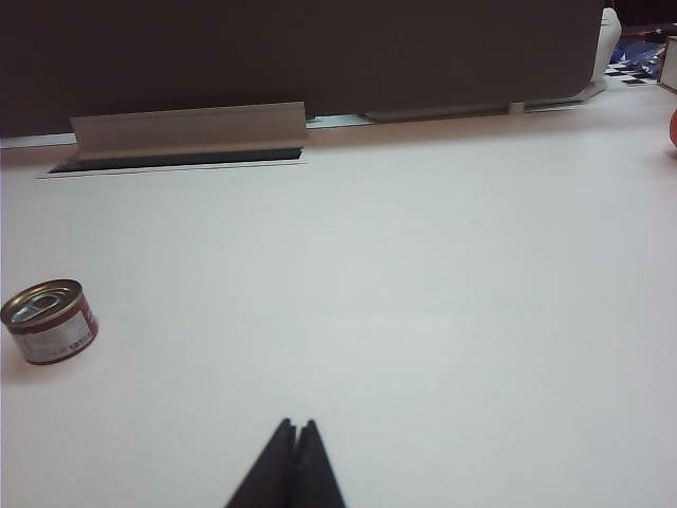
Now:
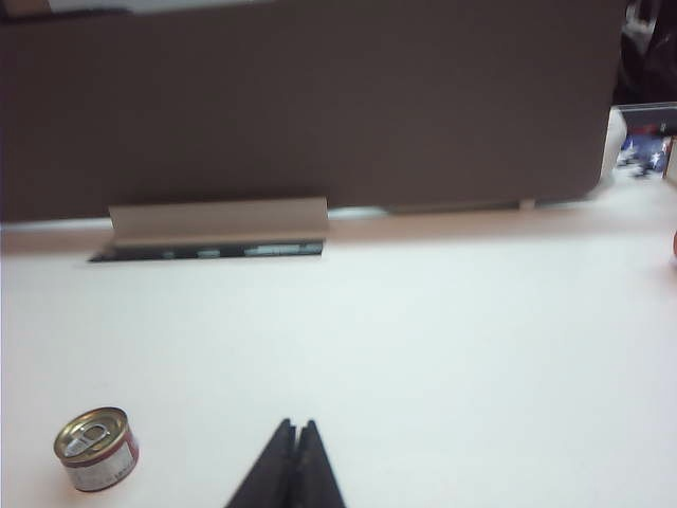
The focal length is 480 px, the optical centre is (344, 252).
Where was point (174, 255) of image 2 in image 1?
[141, 165]
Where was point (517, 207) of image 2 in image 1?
[506, 112]
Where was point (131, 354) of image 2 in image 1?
[93, 247]
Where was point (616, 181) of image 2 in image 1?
[608, 86]
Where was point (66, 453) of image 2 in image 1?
[13, 320]
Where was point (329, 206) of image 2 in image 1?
[307, 115]
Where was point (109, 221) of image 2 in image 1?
[72, 136]
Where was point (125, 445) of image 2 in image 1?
[80, 314]
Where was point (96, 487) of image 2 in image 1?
[49, 358]
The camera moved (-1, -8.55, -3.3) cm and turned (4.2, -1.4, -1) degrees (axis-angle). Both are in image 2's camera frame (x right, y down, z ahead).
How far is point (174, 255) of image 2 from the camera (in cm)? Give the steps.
In image 1: (141, 165)
Lens distortion: small
Corrected for the turn = (141, 165) rotated by (-4.2, 1.4, 1) degrees = (158, 198)
Disparity in y = 198 - 255 = -57 px
Pixels from centre = 198 - 252 = -54 px
Depth = (focal length * move down - pixels from centre * move ahead) / disparity = (480 * (-8.55) - (-54) * (-3.3)) / (-57) = (-4104 - 178.2) / (-57) = -4282.2 / (-57) = 75.1 cm
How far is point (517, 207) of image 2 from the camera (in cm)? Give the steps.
In image 1: (506, 112)
Lens distortion: small
Corrected for the turn = (506, 112) rotated by (-4.2, 1.4, 1) degrees = (518, 151)
Disparity in y = 151 - 207 = -56 px
Pixels from centre = 151 - 252 = -101 px
Depth = (focal length * move down - pixels from centre * move ahead) / disparity = (480 * (-8.55) - (-101) * (-3.3)) / (-56) = (-4104 - 333.3) / (-56) = -4437.3 / (-56) = 79.2 cm
